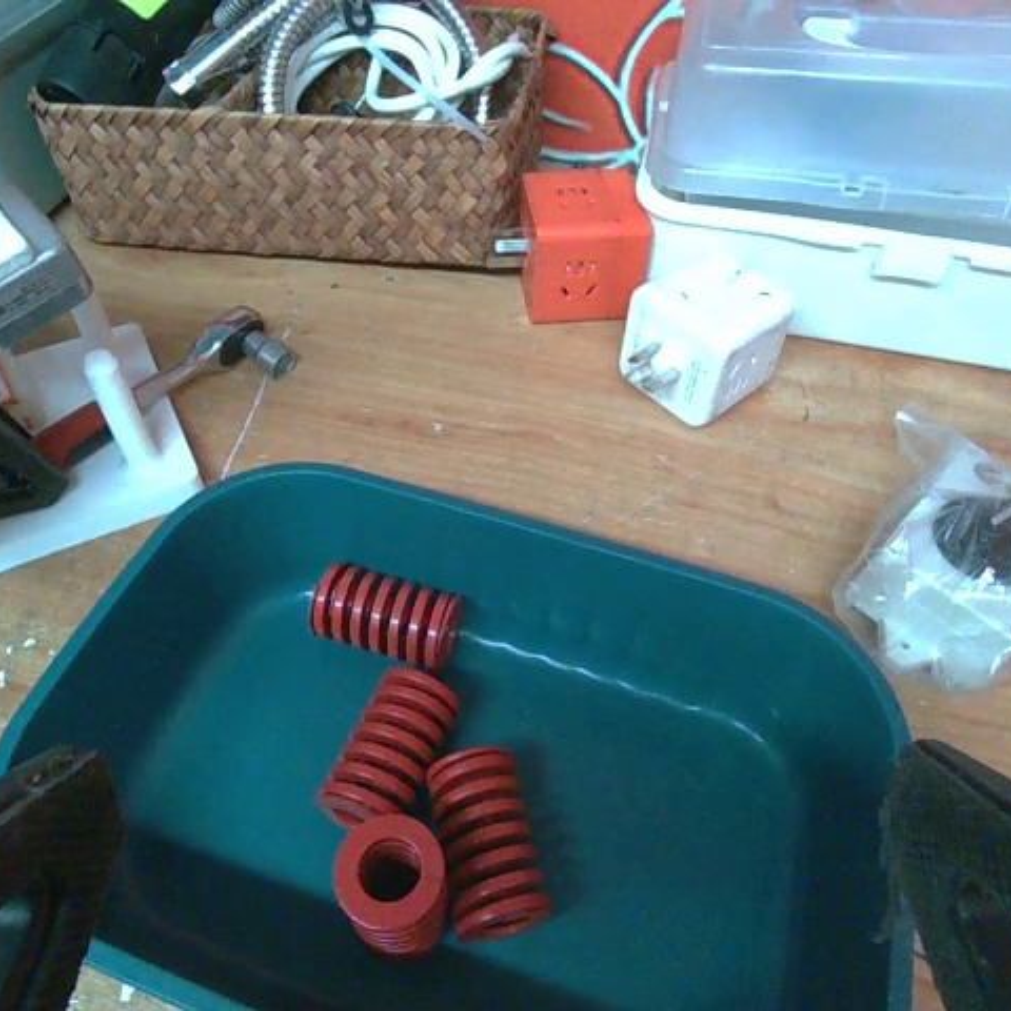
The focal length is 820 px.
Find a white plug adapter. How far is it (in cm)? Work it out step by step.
Pixel: (704, 340)
Edge pixels: (659, 405), (740, 270)
Size in the image = √((740 - 659)² + (405 - 270)²) = 157 px
Real size ≈ 7.3 cm
Distance = focal length · real size / size in the image = 820 · 7.3 / 157 = 38.1 cm
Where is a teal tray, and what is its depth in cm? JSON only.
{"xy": [731, 698], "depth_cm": 29.4}
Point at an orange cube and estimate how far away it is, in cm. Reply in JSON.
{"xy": [584, 241], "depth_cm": 40.9}
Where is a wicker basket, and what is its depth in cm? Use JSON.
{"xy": [291, 148], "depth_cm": 42.0}
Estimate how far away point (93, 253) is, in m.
0.484
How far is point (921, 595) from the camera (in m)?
0.298
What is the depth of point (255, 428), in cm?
39.5
